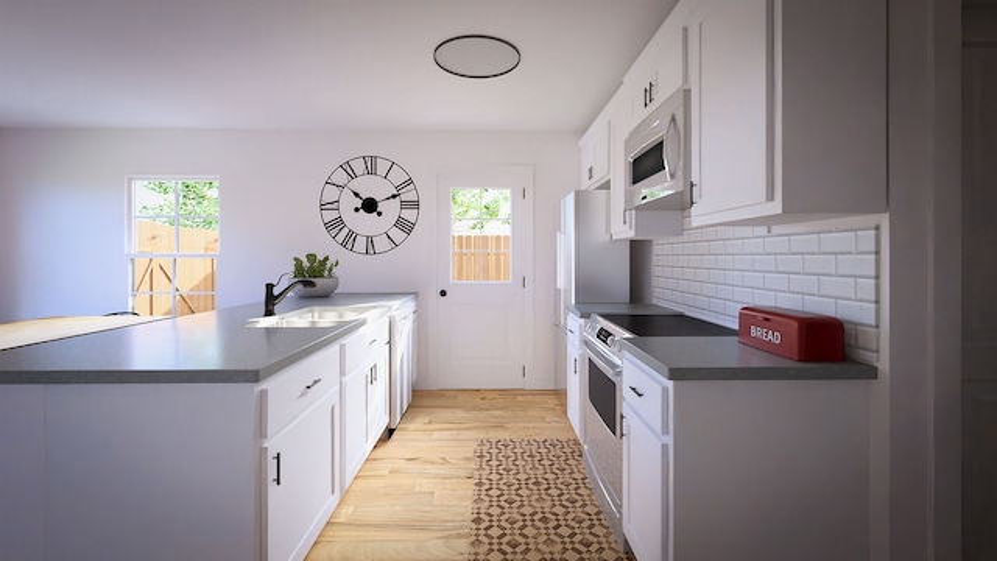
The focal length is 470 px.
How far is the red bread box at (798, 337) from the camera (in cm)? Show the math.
Edges: (738, 327), (844, 343)
Real span ≈ 32.8 cm
Span in pixels = sqrt((844 - 738)^2 + (343 - 327)^2) = 107 px
Distance from the camera = focal length * real span / span in pixels = 470 * 32.8 / 107 = 144.1 cm
